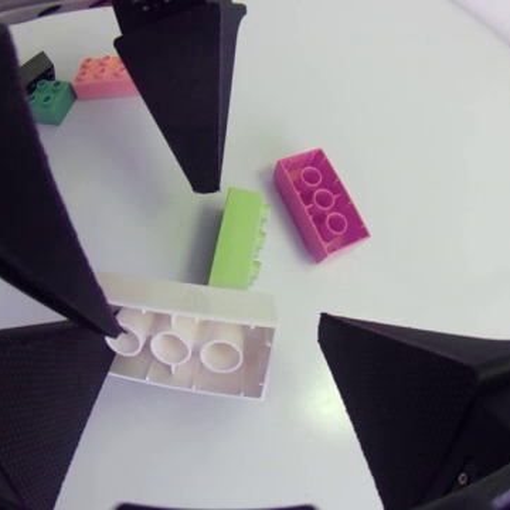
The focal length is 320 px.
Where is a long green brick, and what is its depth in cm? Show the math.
Location: (241, 235)
Opposite edges: (218, 235), (261, 244)
Size in pixels = sqrt((261 - 218)**2 + (244 - 235)**2) = 44 px
True size ~ 2.2 cm
Distance from the camera = focal length * true size / size in pixels = 320 * 2.2 / 44 = 16.0 cm
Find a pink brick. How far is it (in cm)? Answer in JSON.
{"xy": [313, 193], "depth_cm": 18.5}
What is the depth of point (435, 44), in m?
0.284
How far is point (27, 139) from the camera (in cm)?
4.2
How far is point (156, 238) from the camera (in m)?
0.189
